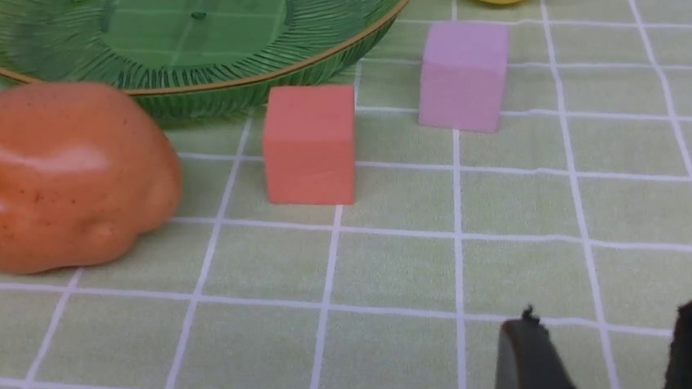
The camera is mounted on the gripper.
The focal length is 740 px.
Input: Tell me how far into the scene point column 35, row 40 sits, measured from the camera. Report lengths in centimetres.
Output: around 39.0 cm
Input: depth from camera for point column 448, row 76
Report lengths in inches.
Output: around 12.3 in
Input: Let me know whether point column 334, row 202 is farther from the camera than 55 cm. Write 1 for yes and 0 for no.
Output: 0
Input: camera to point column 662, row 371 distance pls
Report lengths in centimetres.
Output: around 24.1 cm
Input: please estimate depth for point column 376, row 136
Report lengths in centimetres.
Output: around 33.2 cm
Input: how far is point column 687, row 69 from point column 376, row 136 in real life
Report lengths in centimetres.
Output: around 15.3 cm
